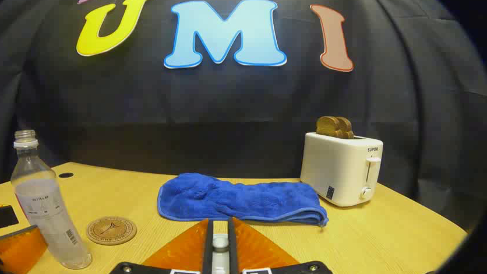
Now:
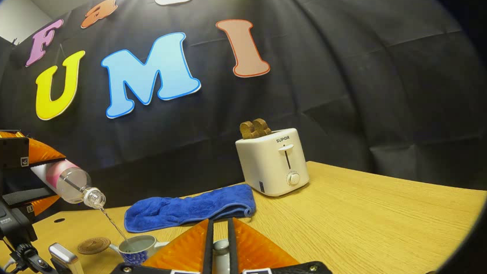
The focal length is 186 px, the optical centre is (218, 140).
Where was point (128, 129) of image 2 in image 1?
[185, 85]
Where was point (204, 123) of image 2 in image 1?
[278, 103]
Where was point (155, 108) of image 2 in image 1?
[225, 70]
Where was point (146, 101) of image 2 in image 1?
[218, 59]
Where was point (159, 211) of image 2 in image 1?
[206, 196]
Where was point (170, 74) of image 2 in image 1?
[253, 39]
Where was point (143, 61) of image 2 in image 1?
[223, 17]
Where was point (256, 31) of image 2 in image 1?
[346, 27]
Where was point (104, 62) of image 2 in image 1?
[175, 8]
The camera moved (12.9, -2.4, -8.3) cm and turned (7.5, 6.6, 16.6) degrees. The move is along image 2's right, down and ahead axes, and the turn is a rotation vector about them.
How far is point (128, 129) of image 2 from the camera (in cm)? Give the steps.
In image 1: (185, 85)
Lens distortion: too large to triangulate
Depth ≈ 61.3 cm
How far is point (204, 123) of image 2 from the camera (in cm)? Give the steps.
In image 1: (278, 103)
Lens distortion: too large to triangulate
Depth ≈ 63.5 cm
